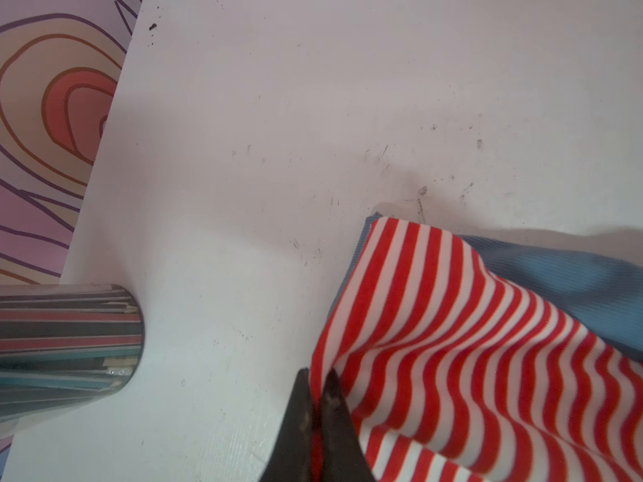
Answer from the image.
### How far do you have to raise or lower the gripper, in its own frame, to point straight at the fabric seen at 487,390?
1.2 inches down.

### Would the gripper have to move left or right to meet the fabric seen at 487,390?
Right.

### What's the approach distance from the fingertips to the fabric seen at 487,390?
About 0.8 inches.

